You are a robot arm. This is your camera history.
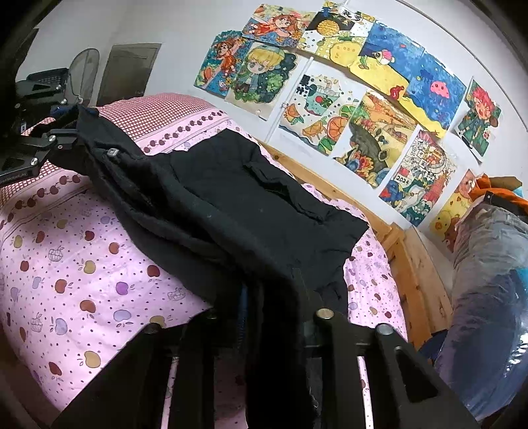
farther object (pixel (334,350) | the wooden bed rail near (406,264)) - the wooden bed rail near (406,264)
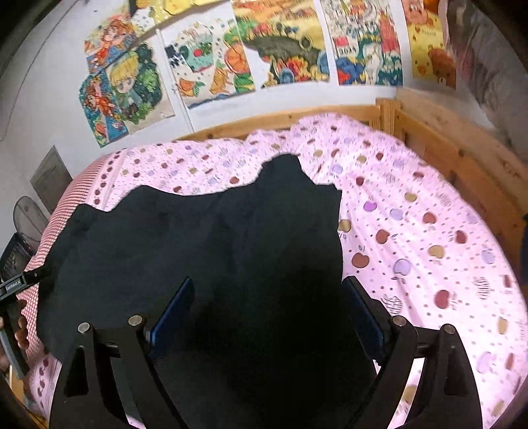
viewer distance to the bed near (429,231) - 17 cm
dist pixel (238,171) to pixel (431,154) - 47 cm
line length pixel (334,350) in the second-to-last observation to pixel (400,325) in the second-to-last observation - 43 cm
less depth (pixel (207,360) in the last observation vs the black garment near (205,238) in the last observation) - pixel (207,360) in the last observation
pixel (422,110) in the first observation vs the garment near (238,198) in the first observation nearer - the garment near (238,198) in the first observation
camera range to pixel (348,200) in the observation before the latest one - 79 cm
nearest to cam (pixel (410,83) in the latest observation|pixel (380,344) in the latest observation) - pixel (380,344) in the latest observation
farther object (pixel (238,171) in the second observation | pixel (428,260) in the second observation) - pixel (238,171) in the second observation
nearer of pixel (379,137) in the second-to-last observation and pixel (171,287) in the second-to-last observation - pixel (171,287) in the second-to-last observation
